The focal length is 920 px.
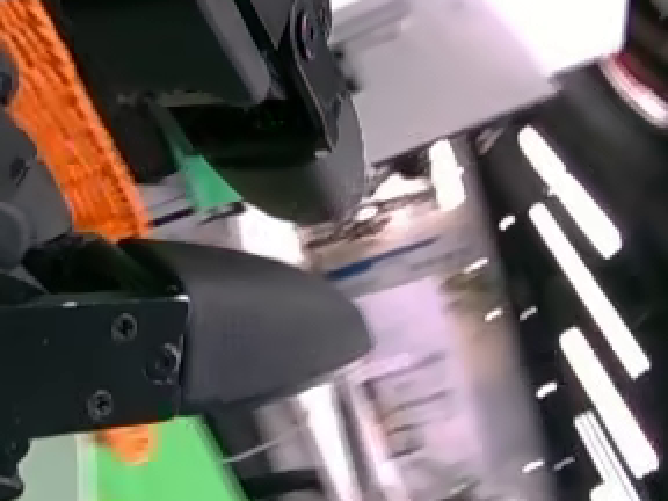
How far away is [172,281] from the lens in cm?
12.0

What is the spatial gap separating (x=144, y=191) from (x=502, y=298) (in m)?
4.849

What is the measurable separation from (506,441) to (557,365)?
1.871 feet

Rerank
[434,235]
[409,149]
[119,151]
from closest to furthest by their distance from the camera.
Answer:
1. [119,151]
2. [409,149]
3. [434,235]

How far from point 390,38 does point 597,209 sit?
439.2 centimetres

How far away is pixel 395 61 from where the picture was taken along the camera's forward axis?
61.41 inches

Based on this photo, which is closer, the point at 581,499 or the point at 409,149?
the point at 409,149

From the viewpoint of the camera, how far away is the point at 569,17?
2.434 meters

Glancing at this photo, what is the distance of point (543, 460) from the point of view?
593.9 centimetres

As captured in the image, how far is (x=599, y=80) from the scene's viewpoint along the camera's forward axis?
5.453 metres

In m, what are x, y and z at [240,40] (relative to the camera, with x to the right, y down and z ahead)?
(-0.012, -0.028, 0.118)

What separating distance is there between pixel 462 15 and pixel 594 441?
477.6 centimetres

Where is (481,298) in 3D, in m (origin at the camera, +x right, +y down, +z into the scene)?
(0.872, 0.276, 5.740)

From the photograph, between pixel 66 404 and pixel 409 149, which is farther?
pixel 409 149

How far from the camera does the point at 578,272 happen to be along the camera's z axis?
5762 millimetres

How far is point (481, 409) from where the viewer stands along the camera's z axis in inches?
231.85

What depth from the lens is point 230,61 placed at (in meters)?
0.117

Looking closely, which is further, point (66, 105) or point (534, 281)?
point (534, 281)

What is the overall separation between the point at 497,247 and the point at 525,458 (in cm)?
133.4

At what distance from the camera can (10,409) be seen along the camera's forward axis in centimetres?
10.6

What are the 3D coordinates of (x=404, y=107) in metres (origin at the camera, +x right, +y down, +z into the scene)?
(0.110, -0.229, 1.470)

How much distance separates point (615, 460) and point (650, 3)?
2743 mm

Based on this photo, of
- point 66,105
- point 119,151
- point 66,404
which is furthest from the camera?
point 119,151
